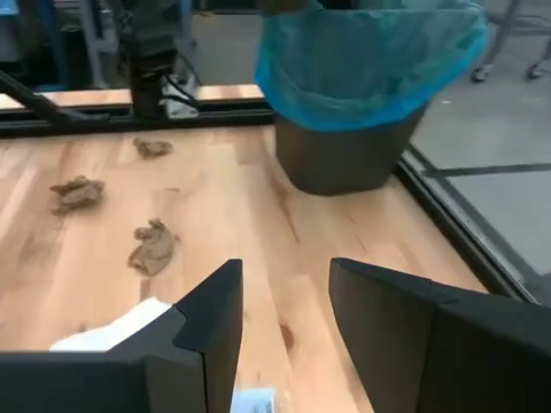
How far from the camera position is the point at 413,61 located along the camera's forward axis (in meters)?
0.394

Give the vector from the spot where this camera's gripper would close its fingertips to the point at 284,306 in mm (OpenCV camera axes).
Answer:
(5, 81, 262)

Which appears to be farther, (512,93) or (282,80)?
(512,93)

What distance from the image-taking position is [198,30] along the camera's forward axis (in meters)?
3.886

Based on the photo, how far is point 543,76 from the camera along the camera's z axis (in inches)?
132.07

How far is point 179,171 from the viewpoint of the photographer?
540mm

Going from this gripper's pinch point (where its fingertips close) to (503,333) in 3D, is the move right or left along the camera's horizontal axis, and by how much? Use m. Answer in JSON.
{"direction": "right", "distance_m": 0.027}

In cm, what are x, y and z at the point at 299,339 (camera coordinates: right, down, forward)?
(2.1, 12.3, 34.6)

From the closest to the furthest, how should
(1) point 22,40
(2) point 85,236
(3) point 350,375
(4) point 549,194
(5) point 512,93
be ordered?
(3) point 350,375 < (2) point 85,236 < (4) point 549,194 < (1) point 22,40 < (5) point 512,93

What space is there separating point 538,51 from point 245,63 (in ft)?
9.104

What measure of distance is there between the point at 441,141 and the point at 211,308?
253.2 centimetres

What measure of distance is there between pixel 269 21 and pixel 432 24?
164 mm

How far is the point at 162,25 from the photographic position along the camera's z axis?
21.10 inches

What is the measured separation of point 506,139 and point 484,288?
243.3 centimetres

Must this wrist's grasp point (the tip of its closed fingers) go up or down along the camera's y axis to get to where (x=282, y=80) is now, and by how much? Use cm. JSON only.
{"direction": "up", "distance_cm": 15.8}

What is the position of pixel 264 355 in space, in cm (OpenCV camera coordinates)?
(-1.0, 13.3, 33.1)

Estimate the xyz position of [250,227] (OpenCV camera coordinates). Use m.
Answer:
(-0.031, 0.026, 0.457)

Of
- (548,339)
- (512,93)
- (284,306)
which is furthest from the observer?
(512,93)

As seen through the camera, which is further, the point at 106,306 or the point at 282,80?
the point at 282,80

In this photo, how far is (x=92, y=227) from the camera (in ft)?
1.431

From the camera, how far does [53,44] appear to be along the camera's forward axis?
2230 millimetres

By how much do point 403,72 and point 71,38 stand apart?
9.361 ft

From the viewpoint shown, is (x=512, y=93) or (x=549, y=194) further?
(x=512, y=93)

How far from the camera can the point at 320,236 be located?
454 mm

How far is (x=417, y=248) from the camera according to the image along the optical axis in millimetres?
453

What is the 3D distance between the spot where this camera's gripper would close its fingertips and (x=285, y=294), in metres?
0.284

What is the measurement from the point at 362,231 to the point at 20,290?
38.8 cm
